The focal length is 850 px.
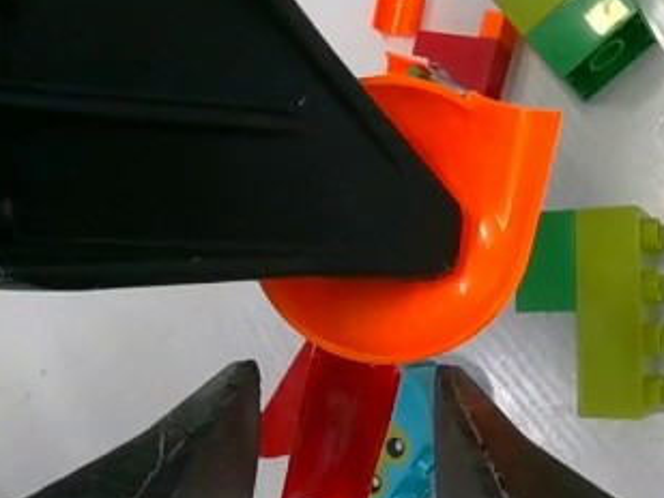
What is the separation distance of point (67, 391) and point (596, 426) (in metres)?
0.25

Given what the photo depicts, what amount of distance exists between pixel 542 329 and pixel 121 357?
195 millimetres

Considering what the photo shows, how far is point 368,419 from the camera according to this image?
0.497 ft

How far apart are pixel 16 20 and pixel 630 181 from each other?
21.7 centimetres

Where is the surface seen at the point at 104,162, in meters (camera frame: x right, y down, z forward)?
(-0.032, -0.012, 0.121)

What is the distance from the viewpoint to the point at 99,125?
4.69 inches

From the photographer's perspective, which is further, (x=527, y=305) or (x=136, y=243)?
(x=527, y=305)

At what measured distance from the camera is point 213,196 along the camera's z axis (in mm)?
127

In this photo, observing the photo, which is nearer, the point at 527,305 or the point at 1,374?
the point at 527,305

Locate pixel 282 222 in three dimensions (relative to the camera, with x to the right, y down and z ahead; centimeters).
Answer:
(-0.8, -0.4, 13.2)

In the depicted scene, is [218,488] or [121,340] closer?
[218,488]

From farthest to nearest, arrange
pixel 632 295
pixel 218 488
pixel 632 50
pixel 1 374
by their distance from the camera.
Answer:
pixel 1 374 > pixel 632 50 > pixel 632 295 > pixel 218 488

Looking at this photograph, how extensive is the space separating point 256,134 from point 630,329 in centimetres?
15.7

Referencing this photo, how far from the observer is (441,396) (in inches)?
5.07

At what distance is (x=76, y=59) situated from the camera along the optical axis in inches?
4.62

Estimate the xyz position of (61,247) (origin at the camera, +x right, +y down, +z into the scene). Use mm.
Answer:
(-37, 0, 117)

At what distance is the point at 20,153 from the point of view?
11.5cm

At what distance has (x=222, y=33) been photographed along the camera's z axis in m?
0.12

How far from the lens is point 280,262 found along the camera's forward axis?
131 mm

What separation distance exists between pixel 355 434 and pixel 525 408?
0.486ft

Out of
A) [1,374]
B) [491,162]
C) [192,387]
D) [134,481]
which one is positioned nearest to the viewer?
[134,481]

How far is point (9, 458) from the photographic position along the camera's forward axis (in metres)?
0.42
